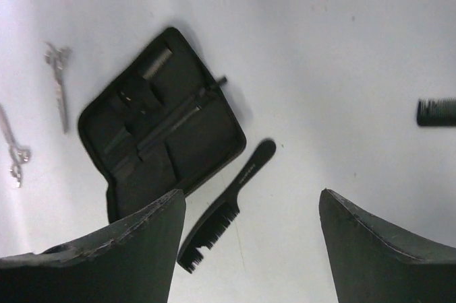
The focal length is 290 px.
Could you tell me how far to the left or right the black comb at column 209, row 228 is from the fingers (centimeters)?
5.5 cm to the left.
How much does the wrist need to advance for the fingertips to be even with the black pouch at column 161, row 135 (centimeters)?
About 19.3 cm.
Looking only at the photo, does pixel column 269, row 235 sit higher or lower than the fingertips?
Lower.
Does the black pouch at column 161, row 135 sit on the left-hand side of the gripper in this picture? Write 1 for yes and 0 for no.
1
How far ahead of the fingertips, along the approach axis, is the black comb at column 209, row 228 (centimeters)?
About 8.9 cm.
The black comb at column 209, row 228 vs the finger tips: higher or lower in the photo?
Lower.
